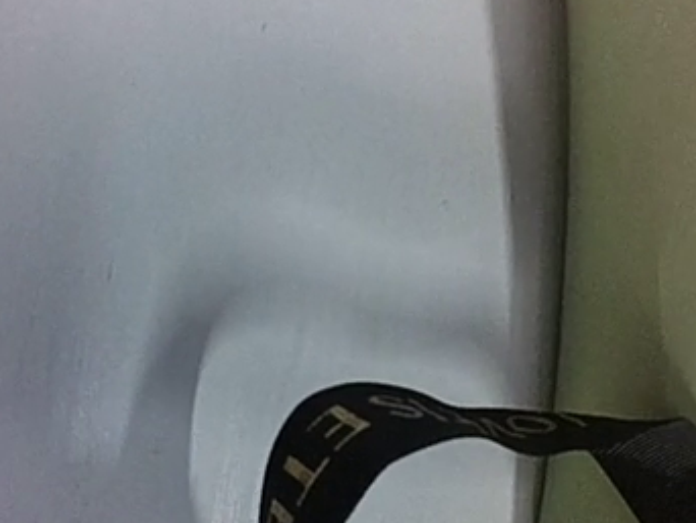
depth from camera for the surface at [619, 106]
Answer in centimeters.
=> 14.6
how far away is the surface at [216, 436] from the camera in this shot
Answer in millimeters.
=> 121
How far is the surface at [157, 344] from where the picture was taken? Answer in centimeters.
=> 11.5
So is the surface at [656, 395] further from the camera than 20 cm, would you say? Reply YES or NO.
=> NO
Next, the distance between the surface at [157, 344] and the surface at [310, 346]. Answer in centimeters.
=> 3.2
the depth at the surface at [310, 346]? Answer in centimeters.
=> 13.4
